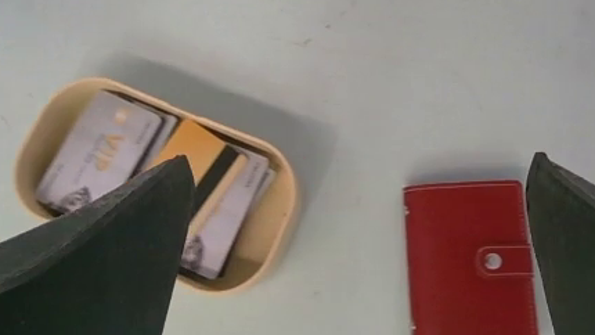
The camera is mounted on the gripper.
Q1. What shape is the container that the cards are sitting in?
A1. It is a rectangle with rounded corners.

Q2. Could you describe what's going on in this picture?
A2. A beige container with several cards in it sits on a pale surface, and a red wallet-like item with a snap fastener lies to the right. Two dark gripper fingers reach in from the left and right edges.

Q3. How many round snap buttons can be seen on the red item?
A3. Just one

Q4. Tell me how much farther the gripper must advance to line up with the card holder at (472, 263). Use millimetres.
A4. 77

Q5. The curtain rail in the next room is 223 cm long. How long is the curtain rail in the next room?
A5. The curtain rail is 223 cm long.

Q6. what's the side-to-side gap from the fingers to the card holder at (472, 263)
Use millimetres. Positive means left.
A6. -70

